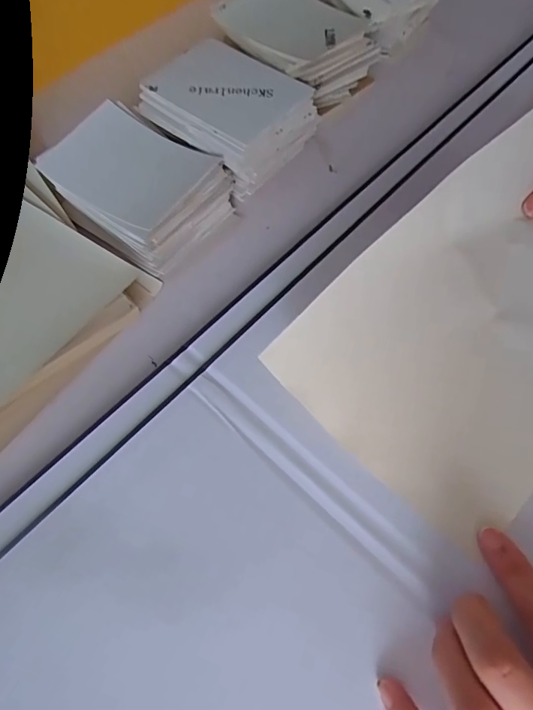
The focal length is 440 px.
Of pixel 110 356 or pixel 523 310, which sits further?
pixel 110 356

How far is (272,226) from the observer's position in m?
0.349

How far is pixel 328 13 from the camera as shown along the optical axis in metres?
0.383

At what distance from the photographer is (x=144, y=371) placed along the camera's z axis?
0.296 meters

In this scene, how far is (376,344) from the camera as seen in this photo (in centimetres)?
24.8

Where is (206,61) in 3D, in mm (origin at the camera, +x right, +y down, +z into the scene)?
(-48, -231, 348)

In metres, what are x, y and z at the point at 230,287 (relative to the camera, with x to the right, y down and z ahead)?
(-0.027, -0.050, 0.332)

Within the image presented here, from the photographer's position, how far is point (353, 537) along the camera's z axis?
0.233 meters

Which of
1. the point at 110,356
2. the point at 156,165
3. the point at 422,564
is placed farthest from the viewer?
the point at 156,165

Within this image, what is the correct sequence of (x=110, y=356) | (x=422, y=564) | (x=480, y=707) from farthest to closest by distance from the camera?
(x=110, y=356), (x=422, y=564), (x=480, y=707)

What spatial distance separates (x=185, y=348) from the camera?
0.288 metres

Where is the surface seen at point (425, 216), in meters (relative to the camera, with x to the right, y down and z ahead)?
(0.092, -0.080, 0.257)

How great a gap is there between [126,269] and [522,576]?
295 millimetres

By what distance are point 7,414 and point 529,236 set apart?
0.348 meters

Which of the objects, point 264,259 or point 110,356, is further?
point 264,259

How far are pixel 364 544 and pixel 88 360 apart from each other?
0.201 meters

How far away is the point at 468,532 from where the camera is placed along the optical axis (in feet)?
0.746

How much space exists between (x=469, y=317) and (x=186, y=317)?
0.186m

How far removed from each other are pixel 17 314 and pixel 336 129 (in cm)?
29.9

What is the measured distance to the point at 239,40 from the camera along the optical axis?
0.370m

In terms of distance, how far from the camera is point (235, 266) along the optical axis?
34.0cm

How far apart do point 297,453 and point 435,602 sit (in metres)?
0.098

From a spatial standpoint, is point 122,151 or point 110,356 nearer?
point 110,356
